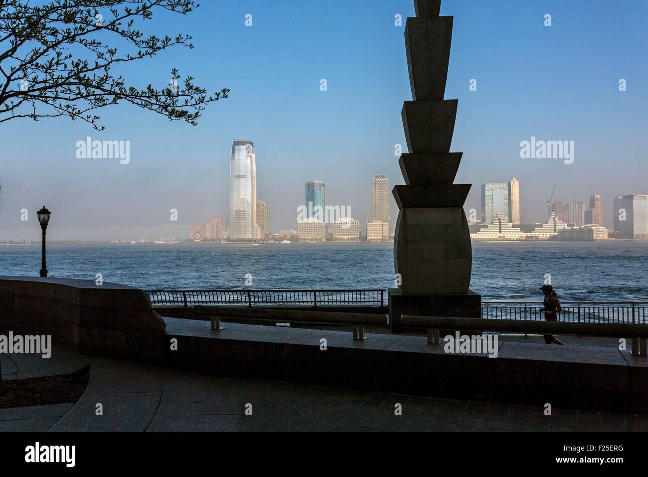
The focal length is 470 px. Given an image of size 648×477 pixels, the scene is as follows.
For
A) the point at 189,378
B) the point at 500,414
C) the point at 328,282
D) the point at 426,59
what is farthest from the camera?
the point at 328,282

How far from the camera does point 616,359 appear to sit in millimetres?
5883

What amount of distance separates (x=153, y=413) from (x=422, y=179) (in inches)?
347

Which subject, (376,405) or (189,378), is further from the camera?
(189,378)

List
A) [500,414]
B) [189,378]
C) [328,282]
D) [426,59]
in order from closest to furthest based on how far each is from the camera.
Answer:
[500,414] → [189,378] → [426,59] → [328,282]

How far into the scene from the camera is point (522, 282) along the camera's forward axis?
238 feet

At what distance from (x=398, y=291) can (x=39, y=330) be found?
336 inches

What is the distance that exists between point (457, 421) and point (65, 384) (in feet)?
18.2

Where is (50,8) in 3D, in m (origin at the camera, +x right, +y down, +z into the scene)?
(-4.04, -3.39, 6.99)

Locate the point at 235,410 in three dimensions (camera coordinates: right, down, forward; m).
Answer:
(-1.10, 2.11, 5.84)

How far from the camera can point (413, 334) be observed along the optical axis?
12.8 metres

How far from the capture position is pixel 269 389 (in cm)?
676

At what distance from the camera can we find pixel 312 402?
20.3 feet

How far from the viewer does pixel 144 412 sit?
18.5 feet

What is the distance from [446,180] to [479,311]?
11.3 ft

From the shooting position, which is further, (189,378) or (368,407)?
(189,378)

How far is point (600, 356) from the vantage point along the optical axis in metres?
6.07

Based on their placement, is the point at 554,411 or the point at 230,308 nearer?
the point at 554,411

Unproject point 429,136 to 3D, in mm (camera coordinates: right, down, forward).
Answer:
(2736, -2633, 12242)

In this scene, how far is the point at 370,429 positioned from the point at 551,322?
3.00m

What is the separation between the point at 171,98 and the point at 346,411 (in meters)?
5.36

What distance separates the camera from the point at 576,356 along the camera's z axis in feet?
20.0

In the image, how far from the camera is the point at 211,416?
5590 mm
